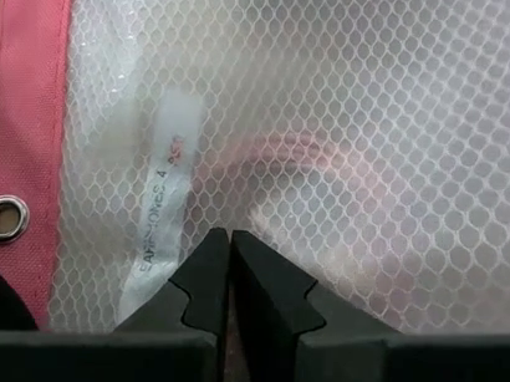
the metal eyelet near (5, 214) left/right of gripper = left
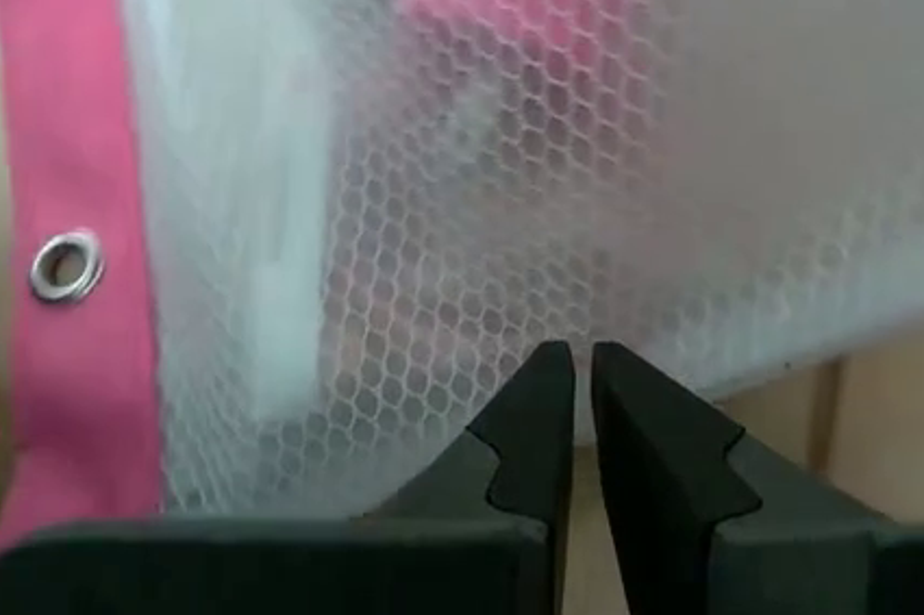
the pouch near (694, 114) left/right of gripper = right
